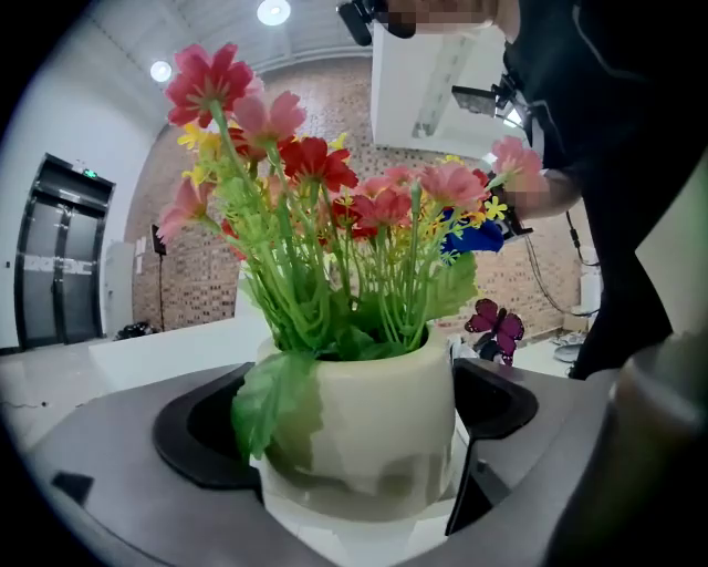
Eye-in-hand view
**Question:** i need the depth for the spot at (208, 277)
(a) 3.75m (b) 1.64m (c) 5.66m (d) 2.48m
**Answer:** (b)

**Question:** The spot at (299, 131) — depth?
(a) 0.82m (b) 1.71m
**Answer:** (b)

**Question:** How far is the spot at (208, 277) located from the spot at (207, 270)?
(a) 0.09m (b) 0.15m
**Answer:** (a)

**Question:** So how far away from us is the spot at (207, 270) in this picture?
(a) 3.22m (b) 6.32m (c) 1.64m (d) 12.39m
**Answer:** (c)

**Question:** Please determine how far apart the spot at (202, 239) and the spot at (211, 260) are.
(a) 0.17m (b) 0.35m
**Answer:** (b)

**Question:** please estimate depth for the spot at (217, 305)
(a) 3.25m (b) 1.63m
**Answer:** (b)

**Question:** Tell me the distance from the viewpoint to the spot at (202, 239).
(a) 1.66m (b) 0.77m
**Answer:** (a)

